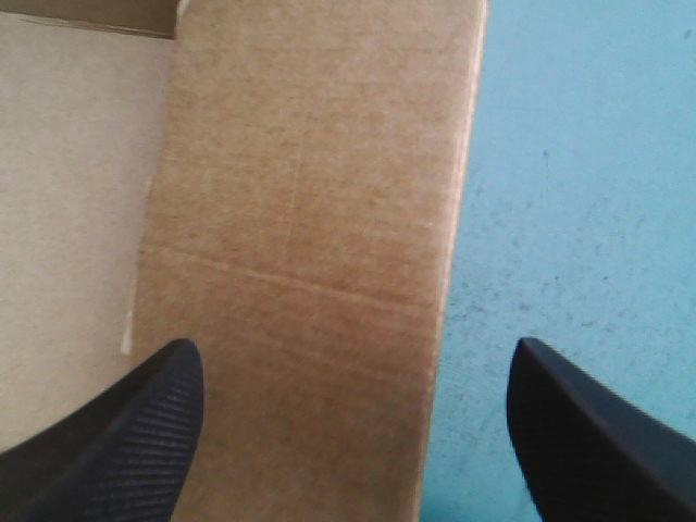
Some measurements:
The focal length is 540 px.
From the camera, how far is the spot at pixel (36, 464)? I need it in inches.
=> 2.9
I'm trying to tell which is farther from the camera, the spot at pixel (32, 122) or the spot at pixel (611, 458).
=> spot at pixel (32, 122)
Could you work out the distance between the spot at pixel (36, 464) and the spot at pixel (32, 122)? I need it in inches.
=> 7.7
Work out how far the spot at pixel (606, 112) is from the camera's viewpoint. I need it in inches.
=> 9.8
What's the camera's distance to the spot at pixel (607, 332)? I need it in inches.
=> 9.6
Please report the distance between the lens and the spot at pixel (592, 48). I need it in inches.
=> 9.8
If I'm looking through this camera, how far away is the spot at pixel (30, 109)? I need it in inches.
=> 9.0
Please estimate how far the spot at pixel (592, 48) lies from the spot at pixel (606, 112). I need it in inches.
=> 1.2
